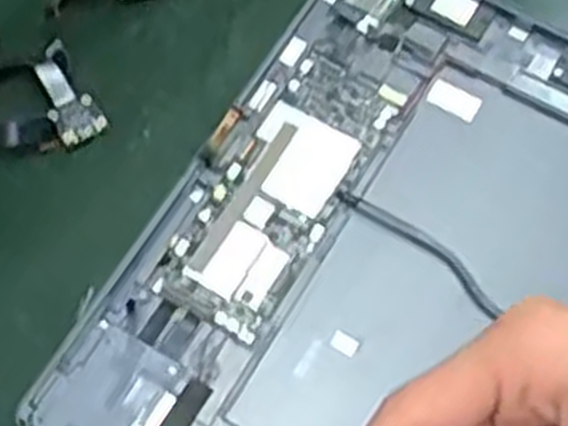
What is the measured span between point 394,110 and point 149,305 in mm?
129

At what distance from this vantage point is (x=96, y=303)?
38.7cm

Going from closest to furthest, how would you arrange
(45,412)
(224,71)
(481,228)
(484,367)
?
(484,367) → (45,412) → (481,228) → (224,71)

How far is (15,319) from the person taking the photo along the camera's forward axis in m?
0.408

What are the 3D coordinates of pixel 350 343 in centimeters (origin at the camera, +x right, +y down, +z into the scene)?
(2.5, 4.9, 38.6)

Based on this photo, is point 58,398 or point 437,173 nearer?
point 58,398

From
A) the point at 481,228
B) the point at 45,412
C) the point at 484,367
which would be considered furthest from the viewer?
the point at 481,228

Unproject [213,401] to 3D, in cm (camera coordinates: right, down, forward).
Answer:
(-2.6, 6.8, 37.5)

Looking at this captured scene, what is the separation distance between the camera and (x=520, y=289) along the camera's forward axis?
398mm

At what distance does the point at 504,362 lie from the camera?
0.938 feet

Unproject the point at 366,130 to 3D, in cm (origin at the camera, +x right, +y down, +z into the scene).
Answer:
(3.3, -3.3, 42.5)

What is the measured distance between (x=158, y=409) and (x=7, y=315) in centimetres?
8.2

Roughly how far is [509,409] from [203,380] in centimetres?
12.9

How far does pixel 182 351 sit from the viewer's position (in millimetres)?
381

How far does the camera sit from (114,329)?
1.255 feet

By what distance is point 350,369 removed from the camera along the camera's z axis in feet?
1.253

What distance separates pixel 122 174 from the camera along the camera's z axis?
0.438 m

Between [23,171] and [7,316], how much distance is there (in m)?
0.066

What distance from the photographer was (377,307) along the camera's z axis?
39.4cm

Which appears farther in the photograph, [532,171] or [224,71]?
[224,71]

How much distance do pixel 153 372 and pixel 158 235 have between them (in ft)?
0.185

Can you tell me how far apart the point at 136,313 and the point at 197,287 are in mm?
25

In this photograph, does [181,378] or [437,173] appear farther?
[437,173]
